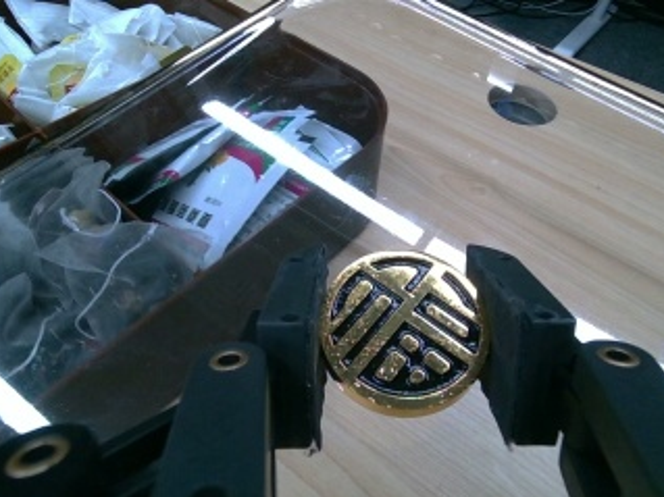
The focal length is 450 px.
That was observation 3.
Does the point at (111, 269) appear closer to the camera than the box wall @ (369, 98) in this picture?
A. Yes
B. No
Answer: A
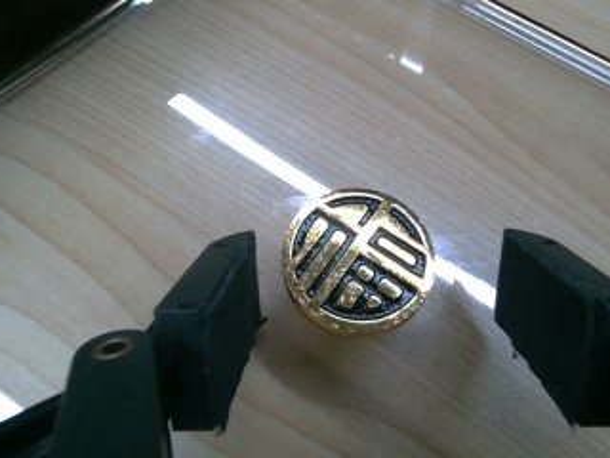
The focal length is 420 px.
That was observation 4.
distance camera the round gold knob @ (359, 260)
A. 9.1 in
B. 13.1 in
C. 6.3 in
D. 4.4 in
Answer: D
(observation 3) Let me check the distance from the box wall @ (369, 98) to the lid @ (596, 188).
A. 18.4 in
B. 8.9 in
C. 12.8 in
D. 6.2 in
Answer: D
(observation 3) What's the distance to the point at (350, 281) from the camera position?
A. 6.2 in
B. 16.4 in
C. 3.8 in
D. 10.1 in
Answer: C
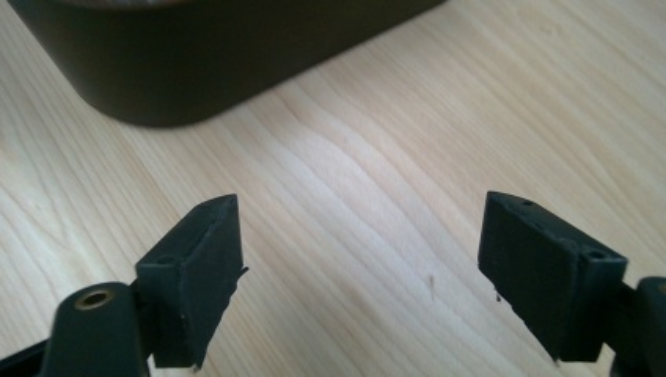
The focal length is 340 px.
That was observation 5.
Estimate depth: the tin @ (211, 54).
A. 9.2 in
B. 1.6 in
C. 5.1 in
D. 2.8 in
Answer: C
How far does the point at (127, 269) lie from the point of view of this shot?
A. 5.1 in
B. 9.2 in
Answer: A
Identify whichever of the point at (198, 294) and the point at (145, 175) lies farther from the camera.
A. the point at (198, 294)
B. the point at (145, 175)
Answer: B
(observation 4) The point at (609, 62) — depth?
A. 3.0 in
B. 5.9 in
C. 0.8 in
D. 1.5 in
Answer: B
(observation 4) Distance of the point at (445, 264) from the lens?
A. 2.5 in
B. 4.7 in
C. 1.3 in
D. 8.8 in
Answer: B
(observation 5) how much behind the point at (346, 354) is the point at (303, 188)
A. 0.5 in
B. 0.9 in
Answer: B
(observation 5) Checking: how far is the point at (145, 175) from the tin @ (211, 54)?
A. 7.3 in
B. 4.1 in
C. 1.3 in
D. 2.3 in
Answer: D
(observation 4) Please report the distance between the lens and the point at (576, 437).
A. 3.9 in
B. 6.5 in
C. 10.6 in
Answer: A
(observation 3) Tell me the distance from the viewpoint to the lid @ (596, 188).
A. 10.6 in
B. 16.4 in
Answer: A
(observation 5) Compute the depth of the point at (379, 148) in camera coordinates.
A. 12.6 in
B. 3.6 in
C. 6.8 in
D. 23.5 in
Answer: C
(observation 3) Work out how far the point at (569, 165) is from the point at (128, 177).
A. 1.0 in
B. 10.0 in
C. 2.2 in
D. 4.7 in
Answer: B
